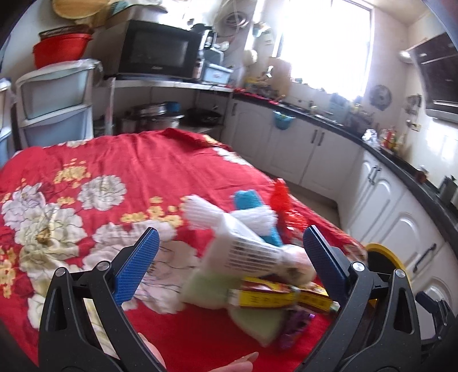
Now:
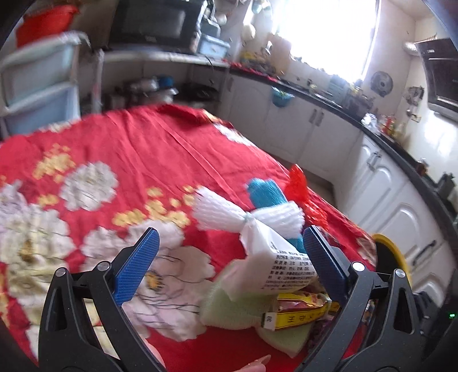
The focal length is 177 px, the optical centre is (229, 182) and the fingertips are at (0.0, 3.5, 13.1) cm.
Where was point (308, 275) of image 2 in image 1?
[270, 260]
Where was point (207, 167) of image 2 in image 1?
[202, 183]
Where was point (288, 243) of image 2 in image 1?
[255, 234]
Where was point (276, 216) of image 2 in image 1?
[249, 215]
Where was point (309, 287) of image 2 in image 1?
[279, 278]
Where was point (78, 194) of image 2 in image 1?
[92, 198]
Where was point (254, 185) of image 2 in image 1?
[238, 195]
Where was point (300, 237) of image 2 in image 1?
[273, 234]
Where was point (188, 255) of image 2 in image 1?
[178, 247]
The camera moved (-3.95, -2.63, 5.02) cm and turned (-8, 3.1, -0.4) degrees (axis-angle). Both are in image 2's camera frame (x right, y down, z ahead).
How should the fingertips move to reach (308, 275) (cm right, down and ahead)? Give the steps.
Same point in image 1: (270, 260)
Lens distortion: too large to triangulate
Depth by eye: about 13.6 cm
Right of the camera: about 7.4 cm
Down from the camera: about 8.7 cm
From the fingertips = (right, down, depth) - fingertips = (7.4, 8.7, 13.6) - (0.0, 3.5, 13.1) = (7.4, 5.2, 0.5) cm
Between the fingers? no
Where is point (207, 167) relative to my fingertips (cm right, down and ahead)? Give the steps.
Same point in image 1: (202, 183)
Lens distortion: small
With the camera's turn undone = (202, 183) rotated by (8, -3.1, 0.4) degrees = (192, 158)
Disparity in x = 192 - 207 = -15 px
Pixels from centre = 192 - 229 = -37 px
Depth = (focal length * move right - pixels from centre * move ahead) / disparity = (177 * (-3.95) - (-37) * 5.02) / (-15) = (-699.15 - (-185.74)) / (-15) = -513.41 / (-15) = 34.2 cm
Right of the camera = (x - centre x) * depth / focal length = (207 - 229) * 34.2 / 177 = -4.3 cm
Down from the camera = (y - centre y) * depth / focal length = (167 - 182) * 34.2 / 177 = -2.9 cm
From the fingertips = (right, down, depth) - fingertips = (-4.3, -2.9, 34.2) - (0.0, 3.5, 13.1) = (-4.3, -6.4, 21.1) cm
Between the fingers? no
